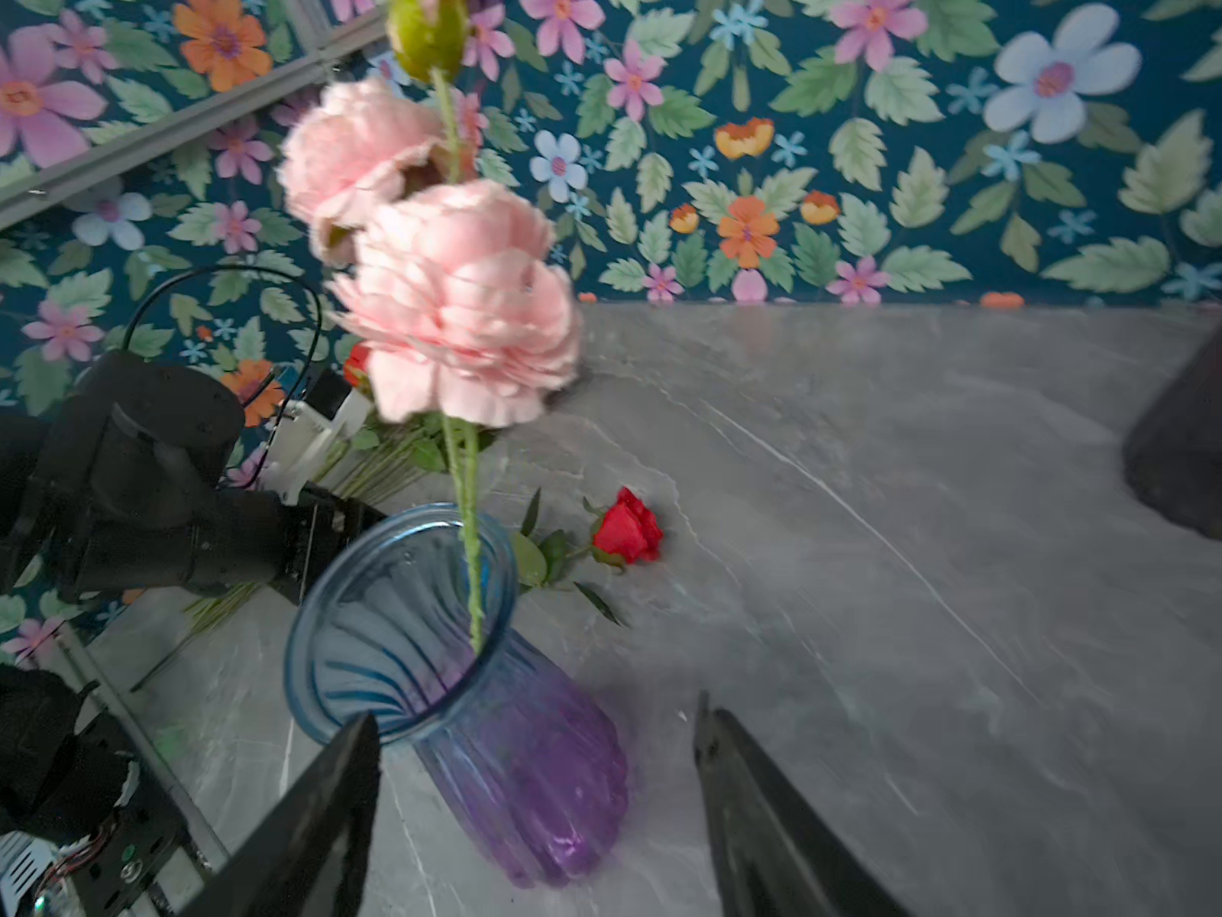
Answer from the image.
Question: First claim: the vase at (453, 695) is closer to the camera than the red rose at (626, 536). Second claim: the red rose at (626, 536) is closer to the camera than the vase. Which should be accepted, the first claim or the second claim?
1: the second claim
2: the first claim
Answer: 2

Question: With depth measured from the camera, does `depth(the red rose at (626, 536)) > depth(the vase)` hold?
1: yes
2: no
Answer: 1

